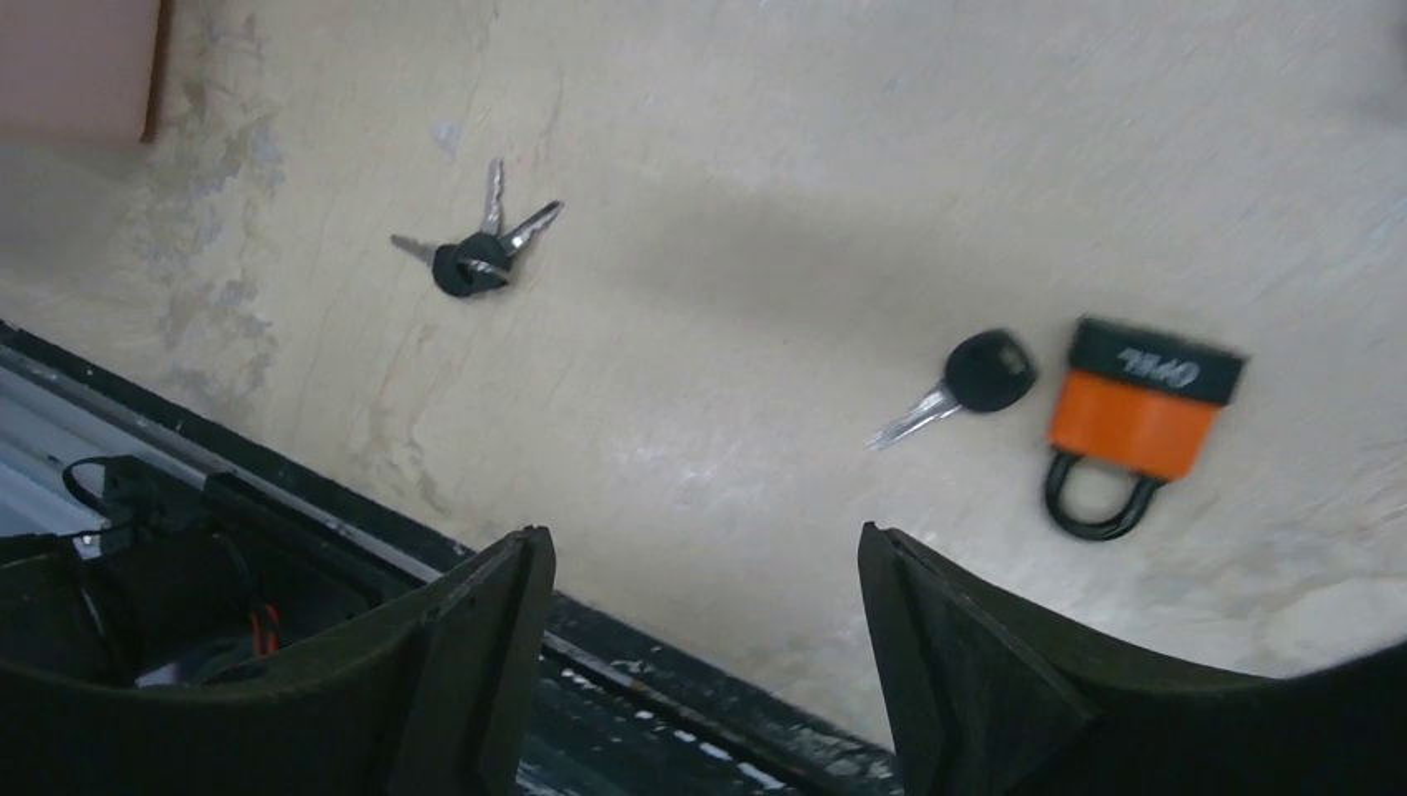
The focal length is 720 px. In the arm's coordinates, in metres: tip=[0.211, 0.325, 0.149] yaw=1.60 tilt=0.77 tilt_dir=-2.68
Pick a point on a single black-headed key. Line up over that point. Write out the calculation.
Single black-headed key: at (979, 373)
Going straight down, the gripper lands at: (844, 435)
Error right in the picture ≈ 0.047 m
Error up in the picture ≈ 0.026 m
Picture right, in the arm's axes = (cos(yaw), sin(yaw)) = (cos(1.60), sin(1.60)) = (-0.029, 1.000)
Picture up, in the arm's axes = (-sin(yaw), cos(yaw)) = (-1.000, -0.029)
Move = error right × picture right + error up × picture up = 0.047 × (-0.029, 1.000) + 0.026 × (-1.000, -0.029) = (-0.027, 0.046) m
Target = tip + move = (0.211, 0.325) + (-0.027, 0.046) = (0.184, 0.371) m
Length of the move = √((-0.027)² + 0.046²) = 0.053 m
Lined up already (within 0.02 m)? 0.053 ≥ 0.02, so no
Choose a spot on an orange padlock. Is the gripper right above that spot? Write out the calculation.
Orange padlock: at (1145, 415)
Going straight down, the gripper lands at: (844, 435)
Error right in the picture ≈ 0.096 m
Error up in the picture ≈ 0.016 m
Picture right, in the arm's axes = (cos(yaw), sin(yaw)) = (cos(1.60), sin(1.60)) = (-0.029, 1.000)
Picture up, in the arm's axes = (-sin(yaw), cos(yaw)) = (-1.000, -0.029)
Move = error right × picture right + error up × picture up = 0.096 × (-0.029, 1.000) + 0.016 × (-1.000, -0.029) = (-0.019, 0.096) m
Target = tip + move = (0.211, 0.325) + (-0.019, 0.096) = (0.192, 0.421) m
Length of the move = √((-0.019)² + 0.096²) = 0.098 m
Lined up (within 0.02 m)? 0.098 ≥ 0.02, so no
